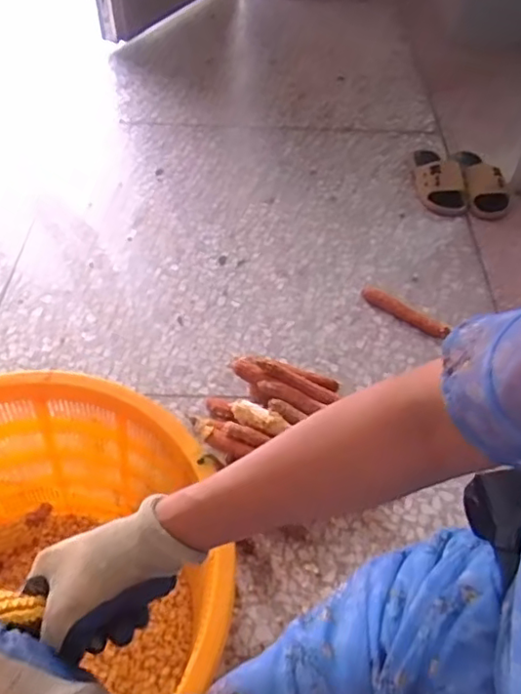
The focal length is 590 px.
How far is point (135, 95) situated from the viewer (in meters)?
1.943

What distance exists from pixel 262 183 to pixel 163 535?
132.0 cm

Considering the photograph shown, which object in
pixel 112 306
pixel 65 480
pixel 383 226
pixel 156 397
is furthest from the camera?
pixel 383 226

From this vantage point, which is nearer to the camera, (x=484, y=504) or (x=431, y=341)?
(x=484, y=504)

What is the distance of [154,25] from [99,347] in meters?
1.500

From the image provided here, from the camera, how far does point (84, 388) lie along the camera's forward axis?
72.4 cm

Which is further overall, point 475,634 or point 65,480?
point 65,480

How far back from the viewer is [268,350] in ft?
3.942

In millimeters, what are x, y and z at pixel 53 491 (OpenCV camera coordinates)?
(-300, 209, 867)

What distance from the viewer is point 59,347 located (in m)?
1.191

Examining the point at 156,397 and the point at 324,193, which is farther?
the point at 324,193

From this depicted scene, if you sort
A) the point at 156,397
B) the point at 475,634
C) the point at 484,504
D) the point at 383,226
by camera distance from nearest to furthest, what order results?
the point at 475,634, the point at 484,504, the point at 156,397, the point at 383,226

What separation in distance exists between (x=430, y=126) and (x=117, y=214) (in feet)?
3.237

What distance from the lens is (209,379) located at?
114.4cm

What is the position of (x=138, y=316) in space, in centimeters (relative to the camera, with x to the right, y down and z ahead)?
(-25.6, -6.3, 124.5)

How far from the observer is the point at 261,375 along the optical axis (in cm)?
107.0

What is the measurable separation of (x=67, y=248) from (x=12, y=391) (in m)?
0.682

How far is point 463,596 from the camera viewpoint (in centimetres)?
41.7

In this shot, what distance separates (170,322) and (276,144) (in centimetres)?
74.4

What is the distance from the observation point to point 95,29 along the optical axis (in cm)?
213.6

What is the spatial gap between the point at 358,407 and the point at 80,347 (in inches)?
36.09

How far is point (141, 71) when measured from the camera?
2.038 meters

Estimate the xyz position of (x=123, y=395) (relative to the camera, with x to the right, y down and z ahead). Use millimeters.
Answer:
(-166, 59, 723)
